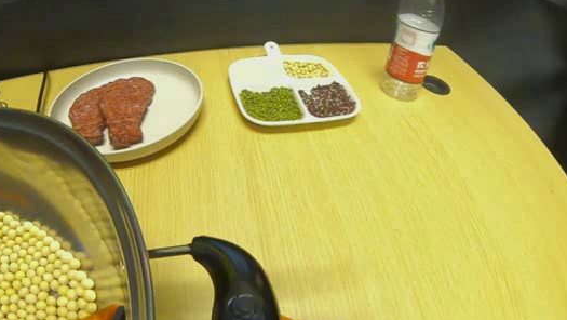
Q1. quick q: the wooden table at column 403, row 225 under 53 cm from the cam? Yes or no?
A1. Yes

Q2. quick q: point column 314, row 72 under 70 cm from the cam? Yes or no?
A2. Yes

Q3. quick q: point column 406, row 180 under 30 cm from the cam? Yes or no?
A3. No

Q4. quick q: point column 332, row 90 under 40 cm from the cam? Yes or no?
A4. No

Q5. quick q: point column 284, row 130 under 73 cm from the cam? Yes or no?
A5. Yes

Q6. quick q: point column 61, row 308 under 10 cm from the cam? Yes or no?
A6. No

